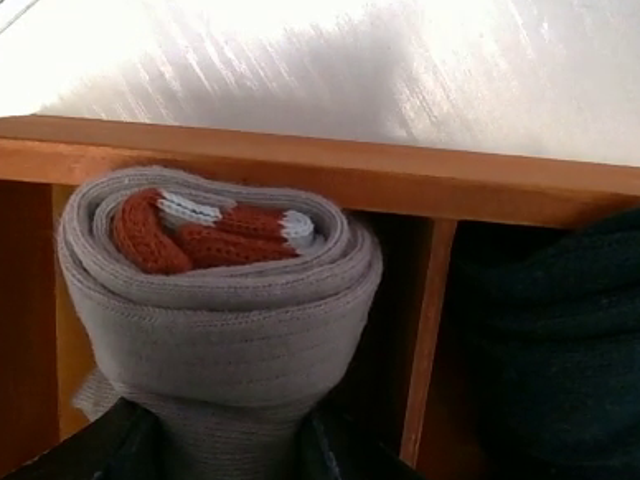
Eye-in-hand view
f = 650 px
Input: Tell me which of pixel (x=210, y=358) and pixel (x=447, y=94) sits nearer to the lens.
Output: The closer one is pixel (x=210, y=358).
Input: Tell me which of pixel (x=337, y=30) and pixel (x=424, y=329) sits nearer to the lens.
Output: The closer one is pixel (x=424, y=329).
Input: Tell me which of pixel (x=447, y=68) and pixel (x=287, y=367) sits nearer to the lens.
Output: The closer one is pixel (x=287, y=367).
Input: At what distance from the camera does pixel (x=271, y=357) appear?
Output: The camera is 95 millimeters from pixel (x=271, y=357).
